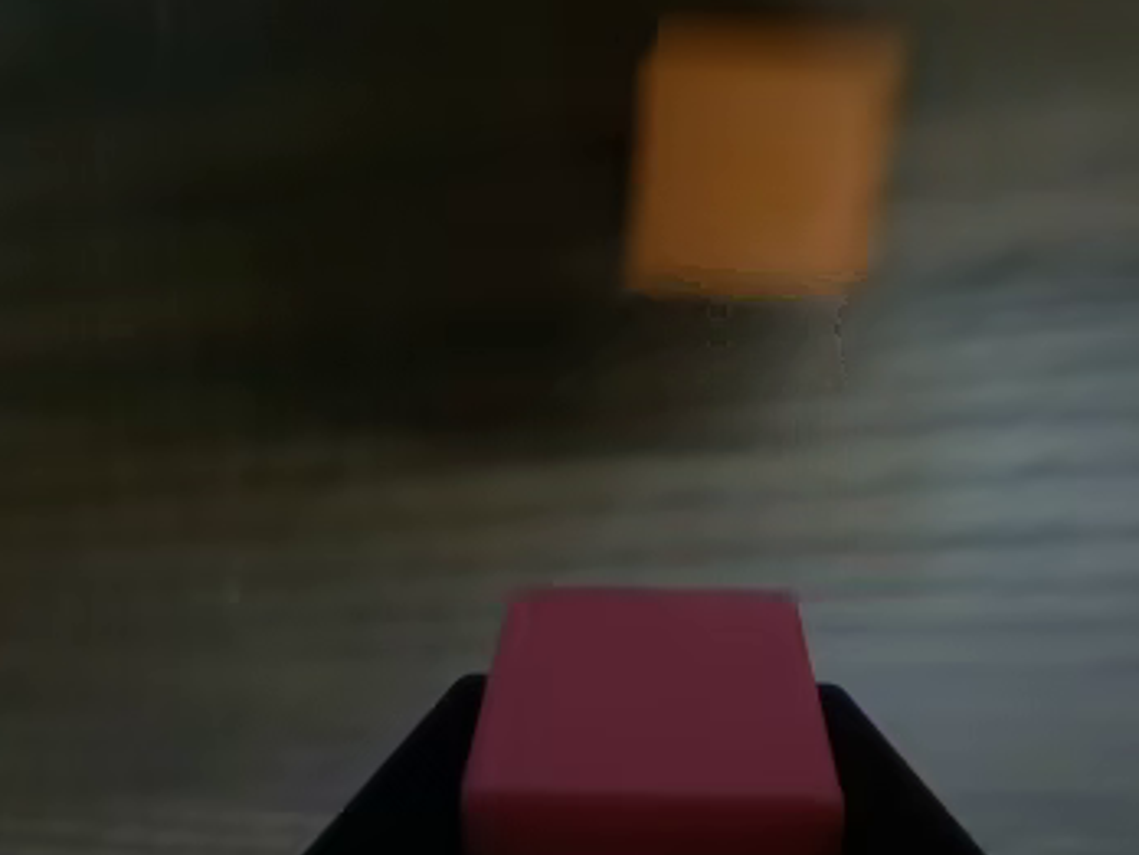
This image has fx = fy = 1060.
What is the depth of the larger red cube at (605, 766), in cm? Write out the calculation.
Physical span ~ 2.6 cm
Edge pixels: (469, 766), (832, 766)
Span in the image = 832 - 469 = 363 px
Distance from the camera = focal length * physical span / span in the image = 1060 * 2.6 / 363 = 7.6 cm
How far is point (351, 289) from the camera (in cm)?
15.1
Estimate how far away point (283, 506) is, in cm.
16.0
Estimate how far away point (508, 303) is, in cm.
15.2
